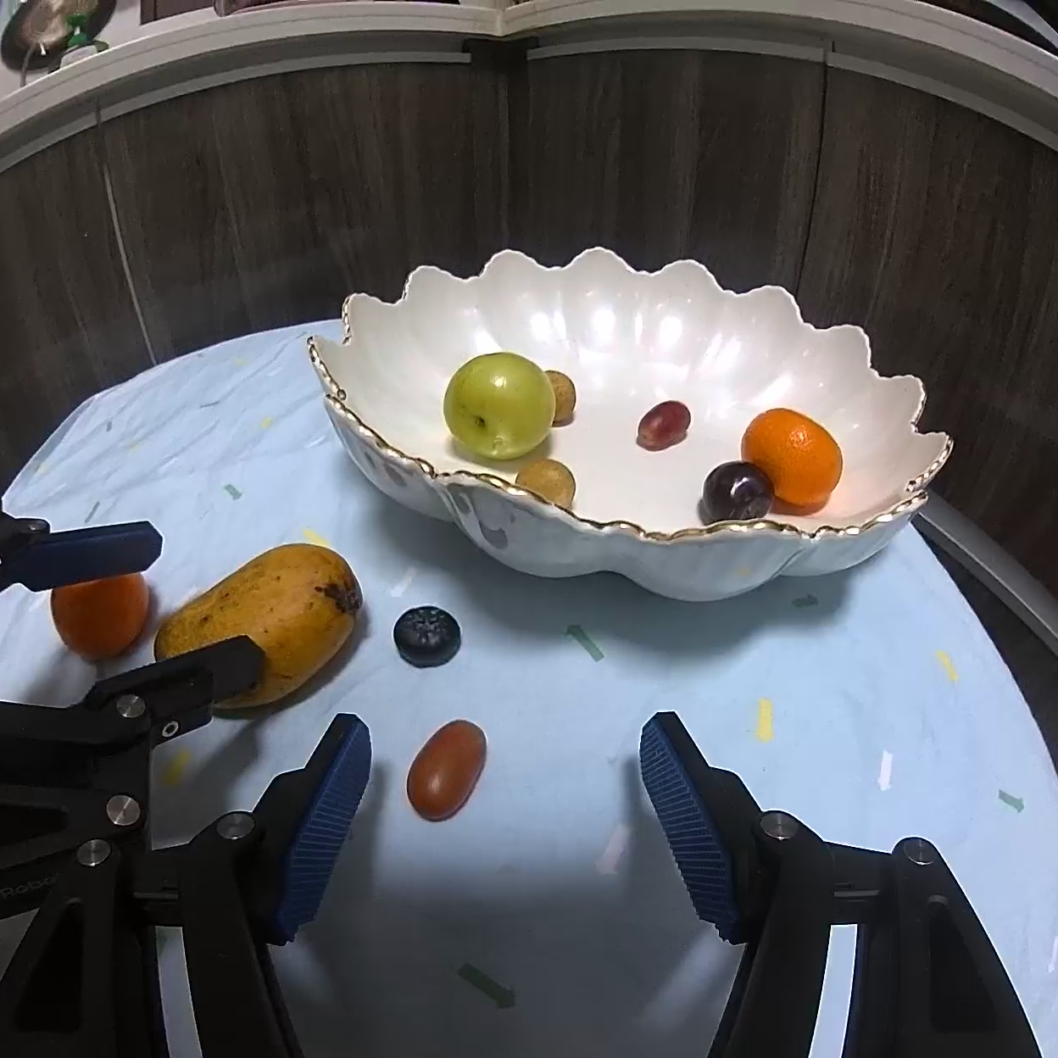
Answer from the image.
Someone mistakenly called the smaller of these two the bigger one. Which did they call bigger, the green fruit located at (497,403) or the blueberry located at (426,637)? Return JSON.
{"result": "the blueberry"}
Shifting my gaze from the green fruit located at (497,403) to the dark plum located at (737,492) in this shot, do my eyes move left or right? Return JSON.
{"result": "right"}
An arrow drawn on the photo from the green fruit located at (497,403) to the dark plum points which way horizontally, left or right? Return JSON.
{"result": "right"}
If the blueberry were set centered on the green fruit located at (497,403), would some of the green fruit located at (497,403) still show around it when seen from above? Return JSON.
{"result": "yes"}
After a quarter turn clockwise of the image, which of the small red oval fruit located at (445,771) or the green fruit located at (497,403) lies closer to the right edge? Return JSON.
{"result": "the green fruit"}
